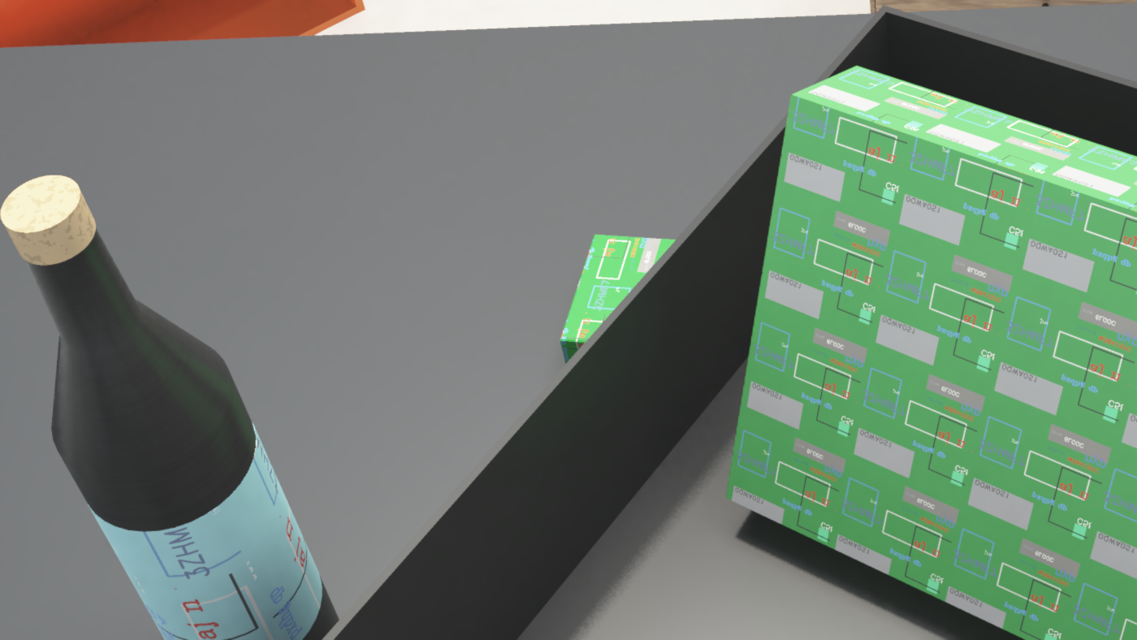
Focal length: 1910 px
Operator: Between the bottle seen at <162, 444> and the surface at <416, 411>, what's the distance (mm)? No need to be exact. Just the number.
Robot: 264
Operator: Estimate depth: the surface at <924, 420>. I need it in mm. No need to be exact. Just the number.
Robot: 819
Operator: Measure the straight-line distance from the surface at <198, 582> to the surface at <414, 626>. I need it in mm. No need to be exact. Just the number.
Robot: 93
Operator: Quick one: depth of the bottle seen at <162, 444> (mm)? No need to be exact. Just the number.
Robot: 755
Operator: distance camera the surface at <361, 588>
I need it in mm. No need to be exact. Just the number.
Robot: 934
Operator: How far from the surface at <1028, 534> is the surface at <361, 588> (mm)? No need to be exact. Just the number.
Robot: 324
